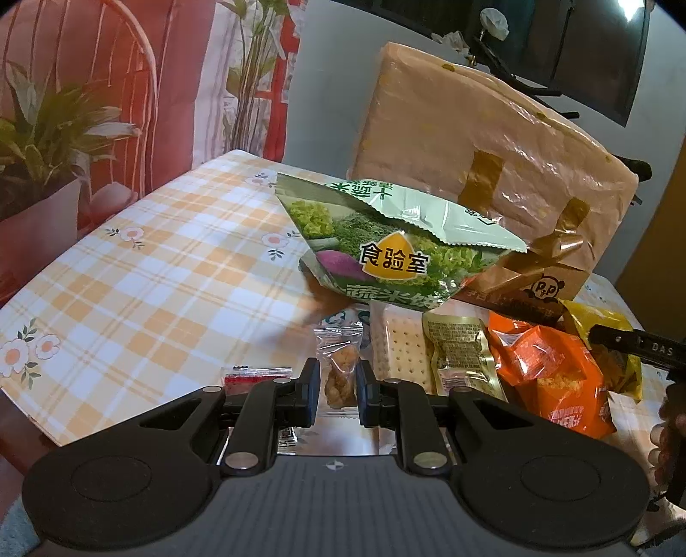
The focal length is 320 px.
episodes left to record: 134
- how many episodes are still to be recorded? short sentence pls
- There are 134 episodes left to record.
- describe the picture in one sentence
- A black two-jaw gripper faces a table with a patterned cloth, holding several snack packets, a large bag with vegetable pictures on it and a big brown bag.
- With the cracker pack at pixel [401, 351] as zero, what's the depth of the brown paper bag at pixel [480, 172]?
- 1.6 inches
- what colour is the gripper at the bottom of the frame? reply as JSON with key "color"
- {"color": "black"}
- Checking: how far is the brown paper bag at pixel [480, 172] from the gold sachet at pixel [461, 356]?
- 6.2 inches
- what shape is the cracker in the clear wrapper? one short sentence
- The cracker is rectangular.
